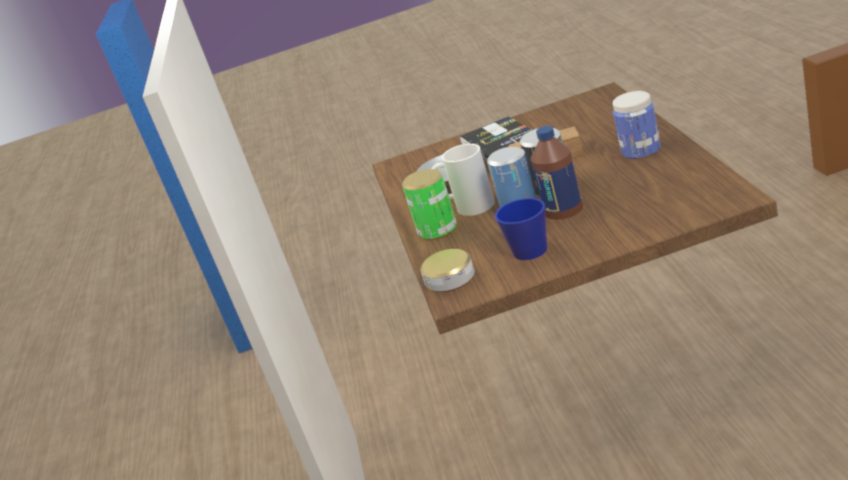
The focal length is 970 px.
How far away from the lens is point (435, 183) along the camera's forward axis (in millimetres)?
1709

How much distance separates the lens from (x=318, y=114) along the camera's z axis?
475.6 centimetres

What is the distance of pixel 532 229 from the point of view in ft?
5.131

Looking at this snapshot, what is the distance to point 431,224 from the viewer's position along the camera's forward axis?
1737mm

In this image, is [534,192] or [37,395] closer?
[534,192]

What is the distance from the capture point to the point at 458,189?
1.779 meters

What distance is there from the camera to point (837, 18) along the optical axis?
3.973 metres

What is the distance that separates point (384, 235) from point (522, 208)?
179.4cm

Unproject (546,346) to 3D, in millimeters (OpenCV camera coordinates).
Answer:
(322, 280, 2556)

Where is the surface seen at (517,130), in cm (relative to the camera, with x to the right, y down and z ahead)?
(19.6, -22.9, 203.6)

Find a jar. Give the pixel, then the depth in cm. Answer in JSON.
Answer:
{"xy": [636, 125], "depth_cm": 177.0}

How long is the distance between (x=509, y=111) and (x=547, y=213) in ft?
8.008

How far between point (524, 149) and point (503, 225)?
0.228 meters

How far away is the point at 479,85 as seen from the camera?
14.674 ft

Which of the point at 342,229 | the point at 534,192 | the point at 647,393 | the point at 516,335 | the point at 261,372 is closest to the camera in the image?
the point at 534,192

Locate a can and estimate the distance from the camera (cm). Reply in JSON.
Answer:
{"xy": [429, 204], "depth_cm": 171.9}

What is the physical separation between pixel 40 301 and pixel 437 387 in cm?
192.3

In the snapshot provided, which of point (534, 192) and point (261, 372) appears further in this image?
point (261, 372)

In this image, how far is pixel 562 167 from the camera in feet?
5.397
